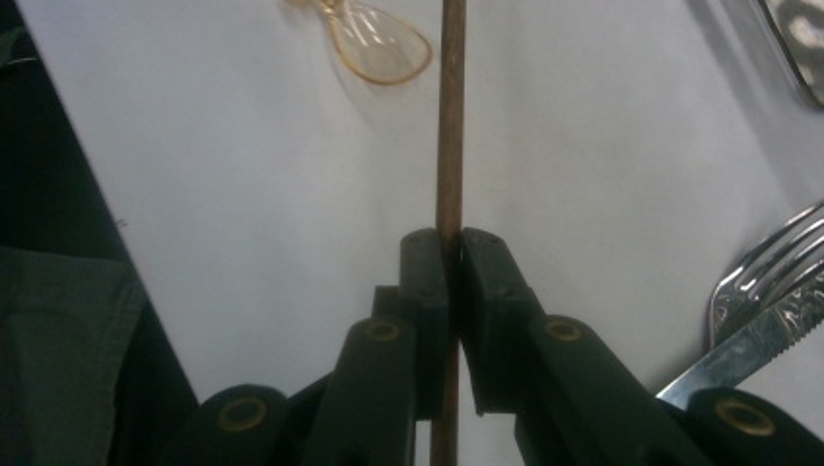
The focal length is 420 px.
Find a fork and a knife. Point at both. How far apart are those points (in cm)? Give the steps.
Fork: at (786, 259), depth: about 15.7 cm
Knife: at (791, 317), depth: about 14.9 cm
Difference across the image: about 2.1 cm
Depth difference = 15.7 - 14.9 = 0.8 cm
Distance = sqrt(difference across the image^2 + depth difference^2) = sqrt(2.1^2 + 0.8^2) = 2.2 cm
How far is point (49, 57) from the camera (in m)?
0.146
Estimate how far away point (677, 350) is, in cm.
15.3
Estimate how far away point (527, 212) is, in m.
0.153
